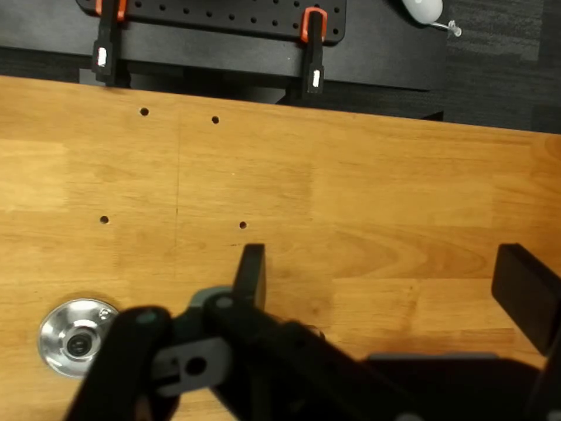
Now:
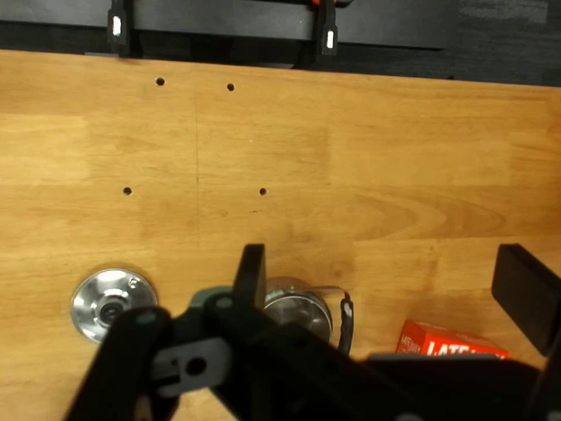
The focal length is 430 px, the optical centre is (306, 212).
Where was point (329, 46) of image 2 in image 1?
[315, 85]
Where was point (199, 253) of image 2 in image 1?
[175, 284]
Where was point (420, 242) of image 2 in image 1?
[400, 281]
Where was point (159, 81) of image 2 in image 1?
[143, 111]
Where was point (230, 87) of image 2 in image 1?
[214, 120]
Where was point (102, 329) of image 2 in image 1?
[68, 360]
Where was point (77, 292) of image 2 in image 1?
[45, 321]
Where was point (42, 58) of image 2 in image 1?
[25, 84]
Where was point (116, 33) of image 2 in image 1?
[101, 64]
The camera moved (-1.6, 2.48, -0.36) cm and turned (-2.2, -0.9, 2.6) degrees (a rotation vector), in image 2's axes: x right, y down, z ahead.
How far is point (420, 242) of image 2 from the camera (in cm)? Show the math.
Match in image 1: (400, 281)
Lens distortion: small
Without the rotation = (400, 281) rotated by (2.2, 0.9, -2.6) degrees = (409, 260)
Disparity in y = 260 - 242 = 18 px
Pixels from centre = 260 - 212 = 48 px
Depth = (focal length * move down - pixels from centre * move ahead) / disparity = (430 * 2.48 - 48 * (-0.36)) / 18 = (1066.4 - (-17.28)) / 18 = 1083.68 / 18 = 60.2 cm
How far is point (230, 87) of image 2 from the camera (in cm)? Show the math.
Match in image 1: (214, 120)
Lens distortion: small
Without the rotation = (214, 120) rotated by (2.2, 0.9, -2.6) degrees = (216, 107)
Disparity in y = 107 - 87 = 20 px
Pixels from centre = 107 - 212 = -105 px
Depth = (focal length * move down - pixels from centre * move ahead) / disparity = (430 * 2.48 - (-105) * (-0.36)) / 20 = (1066.4 - 37.8) / 20 = 1028.6 / 20 = 51.4 cm
